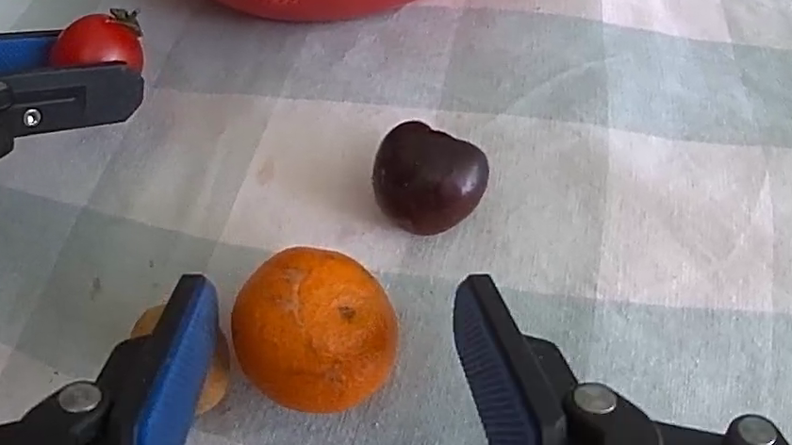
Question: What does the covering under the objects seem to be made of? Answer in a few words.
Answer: Woven fabric

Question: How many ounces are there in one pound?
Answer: There are 16 ounces in one pound.

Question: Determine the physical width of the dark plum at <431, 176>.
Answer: 3 centimetres.

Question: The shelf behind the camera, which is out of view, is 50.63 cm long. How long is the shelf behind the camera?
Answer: The shelf behind the camera is 50.63 cm long.

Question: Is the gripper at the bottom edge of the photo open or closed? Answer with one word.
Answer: Open

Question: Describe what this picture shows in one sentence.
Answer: A robot gripper with blue-padded fingers reaches over a checked cloth with an orange and a dark, shiny fruit on it, while another gripper at the upper left holds a small red tomato.

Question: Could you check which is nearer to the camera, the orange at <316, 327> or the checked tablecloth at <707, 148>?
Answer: The orange.

